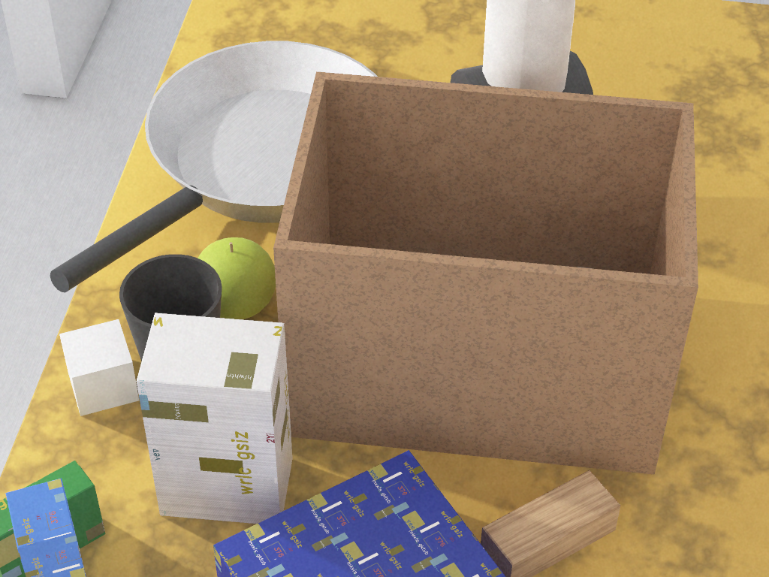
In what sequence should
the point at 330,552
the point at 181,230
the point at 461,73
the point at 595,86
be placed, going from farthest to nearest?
the point at 595,86
the point at 181,230
the point at 461,73
the point at 330,552

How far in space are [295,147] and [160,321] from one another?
1.357 feet

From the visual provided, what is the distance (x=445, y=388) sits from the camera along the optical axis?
1.165 metres

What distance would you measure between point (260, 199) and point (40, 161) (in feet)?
4.483

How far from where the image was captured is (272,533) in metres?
1.100

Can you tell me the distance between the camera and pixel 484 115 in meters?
1.210

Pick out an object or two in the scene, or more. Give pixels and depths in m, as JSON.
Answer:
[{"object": "box", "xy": [217, 417], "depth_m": 1.081}, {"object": "cube", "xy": [99, 367], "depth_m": 1.219}]

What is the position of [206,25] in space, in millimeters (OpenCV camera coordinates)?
(-189, -281, 1609)

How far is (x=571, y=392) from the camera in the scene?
1.150 meters

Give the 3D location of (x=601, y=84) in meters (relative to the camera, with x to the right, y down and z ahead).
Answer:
(0.222, -0.209, 1.547)

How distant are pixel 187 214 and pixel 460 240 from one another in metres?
0.270

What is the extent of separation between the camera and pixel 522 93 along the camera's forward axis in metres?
1.193

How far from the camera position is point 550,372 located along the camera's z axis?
1136 mm

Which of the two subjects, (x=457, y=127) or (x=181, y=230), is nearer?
(x=457, y=127)

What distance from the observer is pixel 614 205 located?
126.4 cm

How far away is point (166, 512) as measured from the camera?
46.32 inches

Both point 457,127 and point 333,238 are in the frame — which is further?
point 333,238

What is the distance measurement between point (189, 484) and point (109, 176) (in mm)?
1591
